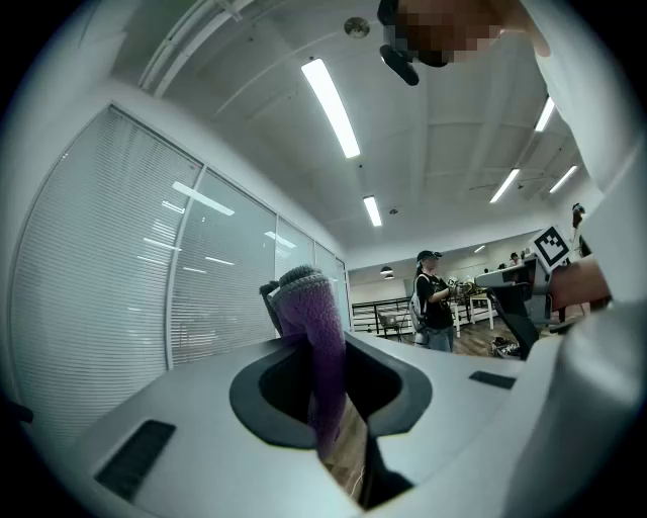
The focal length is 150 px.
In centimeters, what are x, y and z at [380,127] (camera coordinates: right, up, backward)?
(94.7, 226.2, -213.6)

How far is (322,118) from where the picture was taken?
6.330ft

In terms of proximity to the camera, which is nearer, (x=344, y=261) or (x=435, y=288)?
(x=435, y=288)

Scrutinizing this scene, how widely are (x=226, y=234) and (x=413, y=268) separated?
19.971 ft

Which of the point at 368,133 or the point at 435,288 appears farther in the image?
the point at 368,133

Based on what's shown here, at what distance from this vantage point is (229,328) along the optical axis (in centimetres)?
116.2

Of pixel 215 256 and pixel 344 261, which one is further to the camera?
pixel 344 261

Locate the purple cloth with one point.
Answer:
(311, 325)

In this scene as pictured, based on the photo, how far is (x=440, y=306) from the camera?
136.0 cm

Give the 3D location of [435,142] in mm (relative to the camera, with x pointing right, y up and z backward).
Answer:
(2223, 2347, -2297)

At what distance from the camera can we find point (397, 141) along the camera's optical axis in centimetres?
236.9

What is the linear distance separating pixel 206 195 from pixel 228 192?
0.280m

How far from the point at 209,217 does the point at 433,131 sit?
3826mm

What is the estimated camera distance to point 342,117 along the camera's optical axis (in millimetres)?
1287

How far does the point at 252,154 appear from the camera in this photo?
173.9 cm

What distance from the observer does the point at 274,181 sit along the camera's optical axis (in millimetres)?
2156

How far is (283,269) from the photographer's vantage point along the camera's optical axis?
2.037 m

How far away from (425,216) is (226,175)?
16.645 ft
